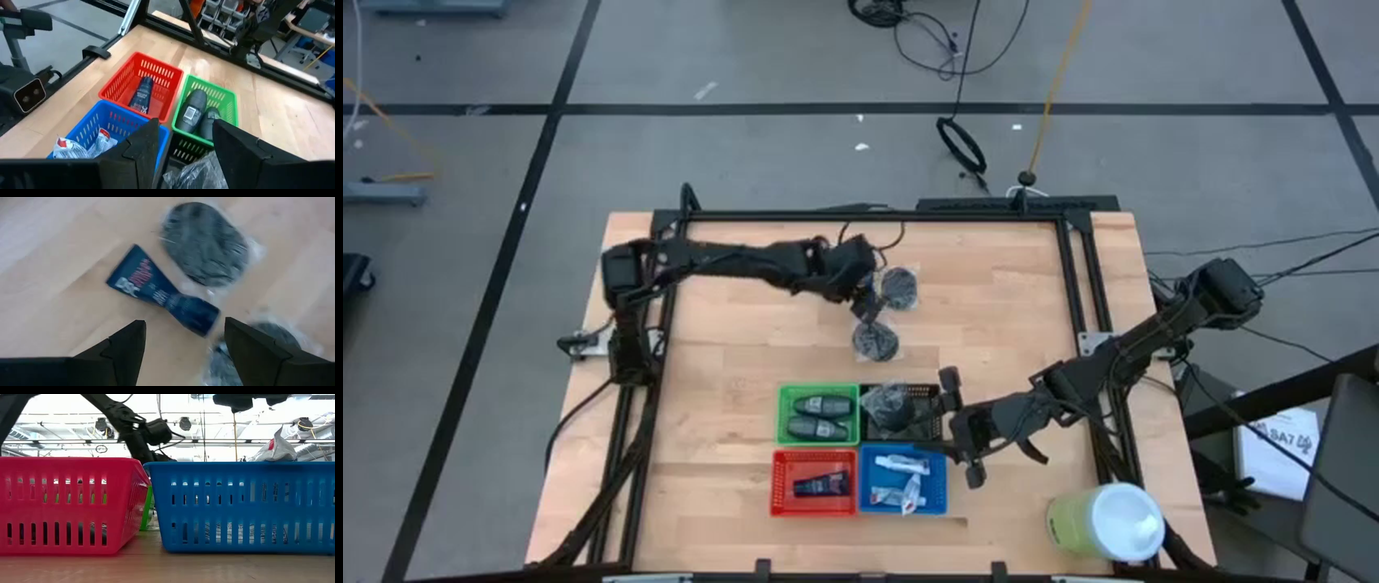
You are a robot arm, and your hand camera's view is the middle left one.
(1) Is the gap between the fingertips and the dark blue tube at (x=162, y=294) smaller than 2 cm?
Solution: no
